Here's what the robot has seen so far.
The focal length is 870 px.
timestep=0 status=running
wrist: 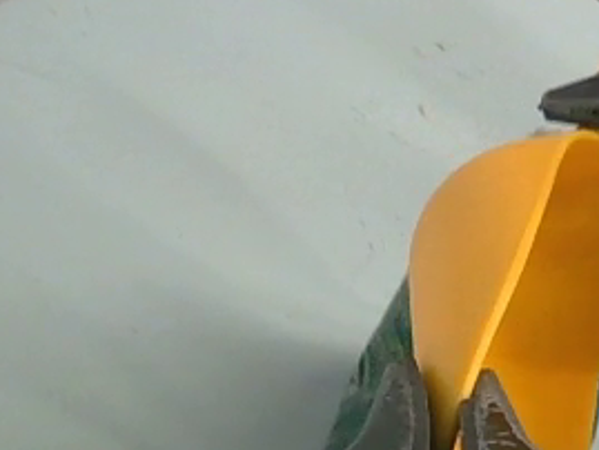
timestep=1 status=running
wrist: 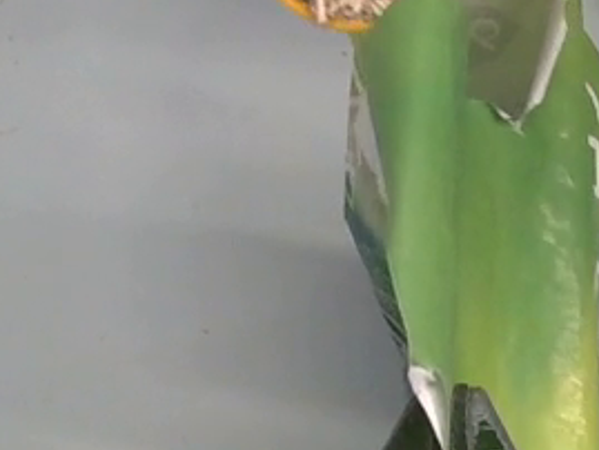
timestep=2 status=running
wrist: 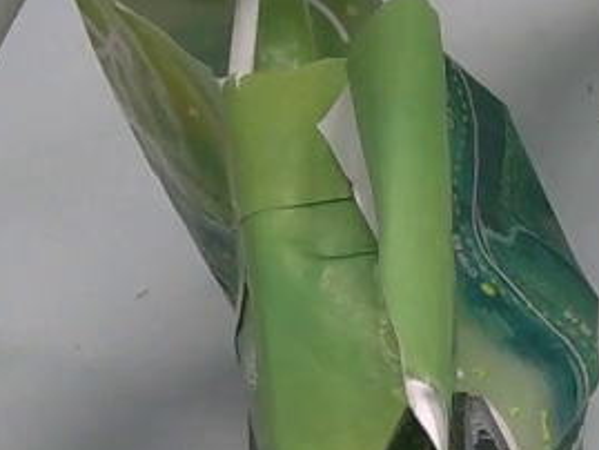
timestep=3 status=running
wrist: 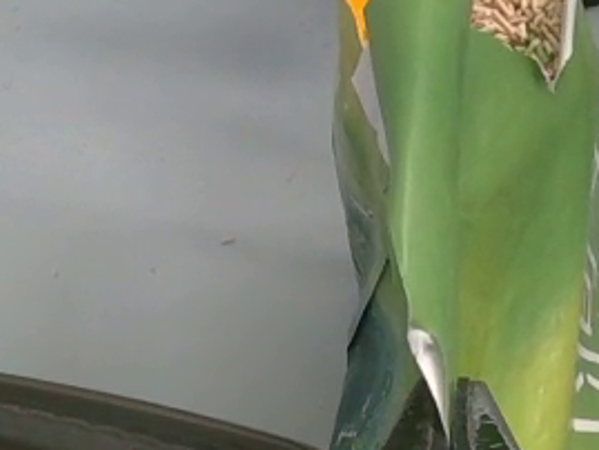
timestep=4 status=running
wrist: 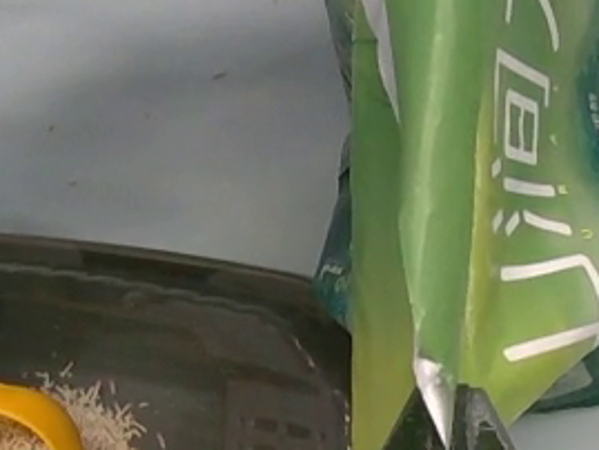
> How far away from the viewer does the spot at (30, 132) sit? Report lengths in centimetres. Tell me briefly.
Depth: 53.5cm.
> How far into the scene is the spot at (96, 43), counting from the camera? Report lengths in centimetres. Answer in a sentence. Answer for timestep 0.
That's 64.8cm.
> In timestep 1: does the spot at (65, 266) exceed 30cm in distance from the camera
Yes.
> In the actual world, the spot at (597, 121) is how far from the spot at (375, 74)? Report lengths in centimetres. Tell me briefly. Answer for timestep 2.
Around 25.3cm, point to point.
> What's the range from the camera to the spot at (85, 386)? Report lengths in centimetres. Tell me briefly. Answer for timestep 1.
Around 50.3cm.
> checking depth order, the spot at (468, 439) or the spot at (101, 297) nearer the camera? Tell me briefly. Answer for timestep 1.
Should be the spot at (468, 439).
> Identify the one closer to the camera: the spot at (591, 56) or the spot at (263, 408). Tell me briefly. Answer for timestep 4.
The spot at (591, 56).
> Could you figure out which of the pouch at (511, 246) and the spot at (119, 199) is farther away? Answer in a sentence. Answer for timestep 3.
The spot at (119, 199) is farther.
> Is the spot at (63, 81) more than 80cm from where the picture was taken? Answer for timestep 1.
No.
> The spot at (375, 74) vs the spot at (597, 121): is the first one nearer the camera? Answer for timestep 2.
Yes.
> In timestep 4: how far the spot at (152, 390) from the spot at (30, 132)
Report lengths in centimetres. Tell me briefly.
Best guess: 17.7cm.
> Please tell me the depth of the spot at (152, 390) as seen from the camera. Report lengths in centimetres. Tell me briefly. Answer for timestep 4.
Somewhere near 45.1cm.
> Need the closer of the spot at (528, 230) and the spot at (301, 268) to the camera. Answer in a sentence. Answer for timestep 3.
The spot at (528, 230) is the nearer one.
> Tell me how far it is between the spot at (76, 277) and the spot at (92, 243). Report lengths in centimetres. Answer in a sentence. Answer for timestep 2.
The distance is about 2.0cm.
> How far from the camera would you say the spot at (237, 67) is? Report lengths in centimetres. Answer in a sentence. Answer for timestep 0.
It's 65.8cm away.
